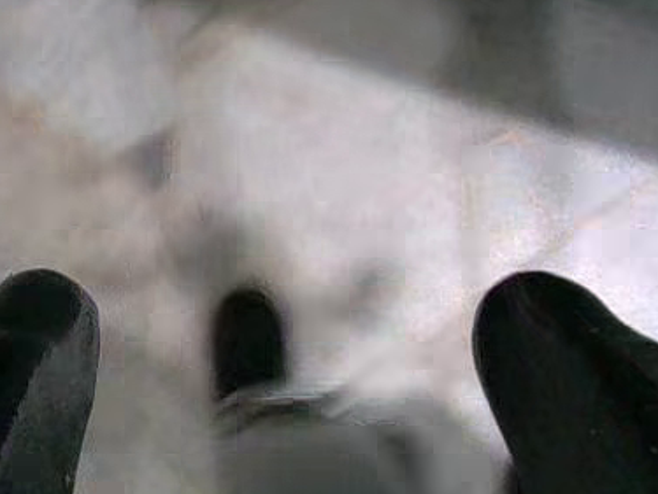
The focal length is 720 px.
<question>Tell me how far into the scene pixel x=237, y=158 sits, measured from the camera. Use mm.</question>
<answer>648</answer>
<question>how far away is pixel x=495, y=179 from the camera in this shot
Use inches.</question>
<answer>26.4</answer>
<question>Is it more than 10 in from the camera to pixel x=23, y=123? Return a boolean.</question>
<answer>True</answer>
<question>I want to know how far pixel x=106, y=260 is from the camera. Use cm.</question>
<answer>63.9</answer>
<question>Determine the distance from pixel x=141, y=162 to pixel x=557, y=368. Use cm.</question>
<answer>59.5</answer>
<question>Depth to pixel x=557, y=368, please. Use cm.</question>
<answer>8.7</answer>
